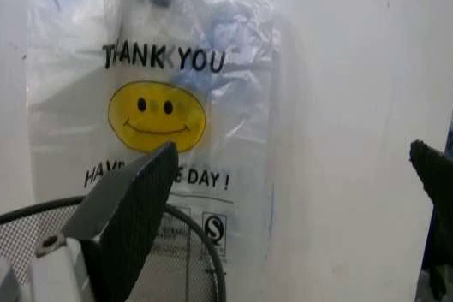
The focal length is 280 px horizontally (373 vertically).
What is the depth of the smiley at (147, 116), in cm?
43.3
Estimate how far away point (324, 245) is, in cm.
52.6
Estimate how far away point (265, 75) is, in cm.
42.7
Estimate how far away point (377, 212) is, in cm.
51.7
